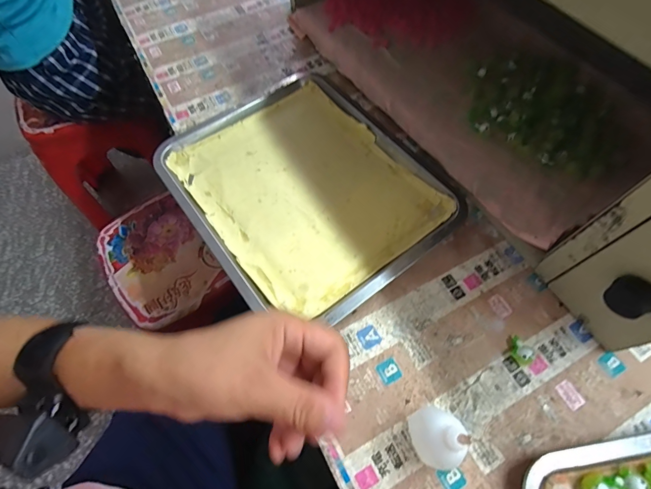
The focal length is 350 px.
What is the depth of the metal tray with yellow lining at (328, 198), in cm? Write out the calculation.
Edges: (216, 117), (361, 305)
Real size ~ 28.4 cm
Size in the image = sqrt((361 - 216)**2 + (305 - 117)**2) = 237 px
Distance from the camera = focal length * real size / size in the image = 350 * 28.4 / 237 = 41.9 cm
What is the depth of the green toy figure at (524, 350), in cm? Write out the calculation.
Edges: (520, 338), (520, 366)
Real size ~ 2.6 cm
Size in the image = 366 - 338 = 28 px
Distance from the camera = focal length * real size / size in the image = 350 * 2.6 / 28 = 32.5 cm
